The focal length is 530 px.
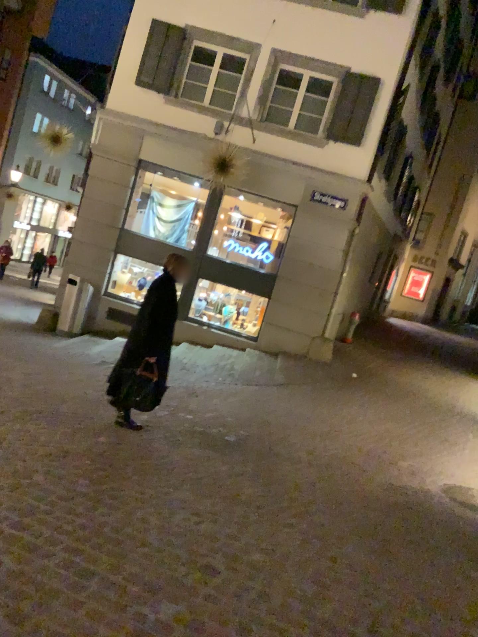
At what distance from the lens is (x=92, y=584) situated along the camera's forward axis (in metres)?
2.23

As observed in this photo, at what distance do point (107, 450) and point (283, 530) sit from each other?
1.43 m

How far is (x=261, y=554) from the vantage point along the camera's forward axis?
111 inches

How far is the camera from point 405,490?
4.48 metres

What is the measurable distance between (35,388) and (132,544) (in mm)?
2717

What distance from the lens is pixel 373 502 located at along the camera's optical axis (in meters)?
4.00

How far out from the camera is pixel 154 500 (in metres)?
3.19

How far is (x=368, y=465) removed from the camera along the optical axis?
489 cm

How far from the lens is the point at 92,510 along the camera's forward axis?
2889 millimetres

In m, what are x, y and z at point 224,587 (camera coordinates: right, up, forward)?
(-0.07, -1.27, 2.44)

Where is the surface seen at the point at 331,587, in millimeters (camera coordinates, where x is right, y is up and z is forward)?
(466, -1384, 2666)

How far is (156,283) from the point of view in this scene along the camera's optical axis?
438 centimetres

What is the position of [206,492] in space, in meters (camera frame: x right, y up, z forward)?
(-0.21, -1.19, 3.49)

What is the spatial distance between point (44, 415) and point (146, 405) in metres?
0.82

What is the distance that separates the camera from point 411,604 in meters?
2.71
